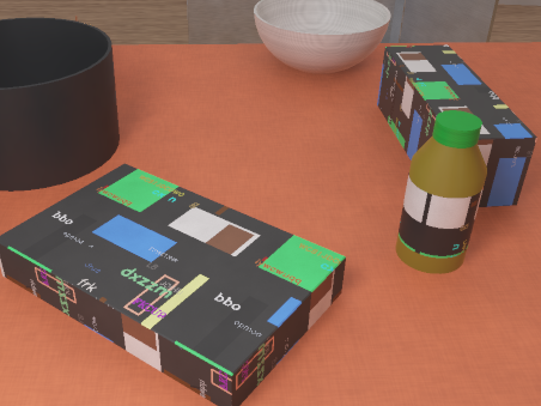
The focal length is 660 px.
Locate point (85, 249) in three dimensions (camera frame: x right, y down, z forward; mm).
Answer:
(-126, 32, 443)

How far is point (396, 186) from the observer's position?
58.8 centimetres

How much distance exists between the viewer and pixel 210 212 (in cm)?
48.5

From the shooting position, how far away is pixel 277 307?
15.87 inches

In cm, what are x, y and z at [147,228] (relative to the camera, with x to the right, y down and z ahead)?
(-8.7, 1.8, 46.6)

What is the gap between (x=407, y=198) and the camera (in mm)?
478

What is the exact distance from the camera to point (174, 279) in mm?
421

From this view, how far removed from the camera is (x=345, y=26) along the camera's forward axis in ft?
2.78

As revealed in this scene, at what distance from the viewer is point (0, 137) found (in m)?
0.53

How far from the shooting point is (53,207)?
483mm

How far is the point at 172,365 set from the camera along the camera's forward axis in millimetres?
389

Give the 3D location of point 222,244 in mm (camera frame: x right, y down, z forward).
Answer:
(-34, 29, 453)
